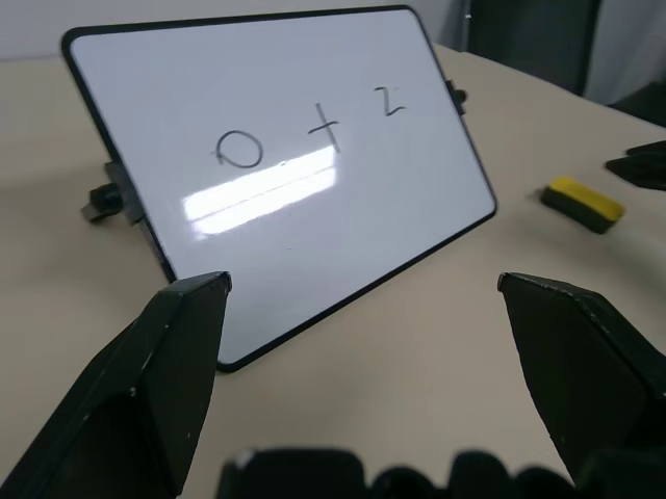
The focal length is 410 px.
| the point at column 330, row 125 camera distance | 11.1 inches |
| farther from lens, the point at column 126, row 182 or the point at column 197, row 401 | The point at column 126, row 182 |
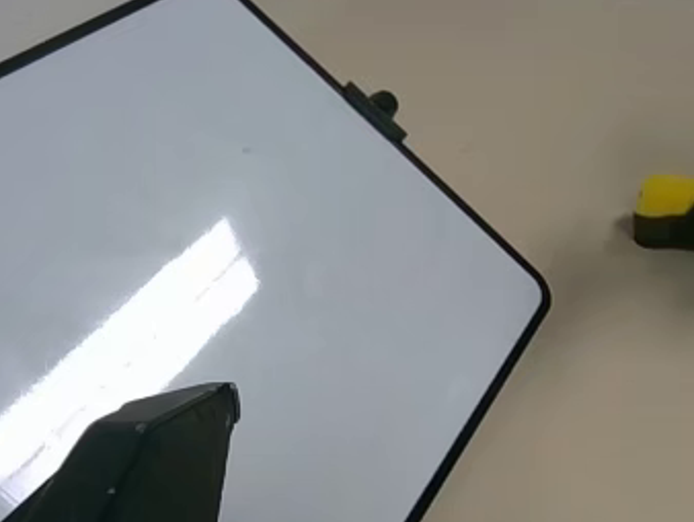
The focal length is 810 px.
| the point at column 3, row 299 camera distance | 9.4 inches |
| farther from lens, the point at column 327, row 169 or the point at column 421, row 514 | The point at column 327, row 169 |
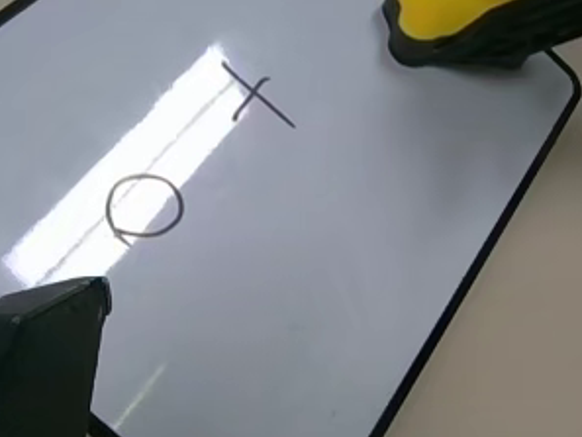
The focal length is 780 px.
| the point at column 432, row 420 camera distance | 11.0 inches |
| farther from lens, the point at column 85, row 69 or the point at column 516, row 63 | The point at column 516, row 63 |
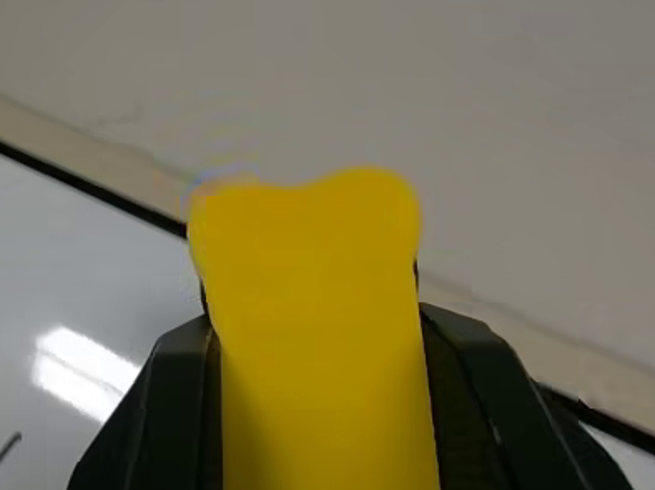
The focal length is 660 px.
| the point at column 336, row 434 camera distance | 3.4 inches |
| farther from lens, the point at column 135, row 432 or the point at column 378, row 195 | The point at column 378, row 195 |
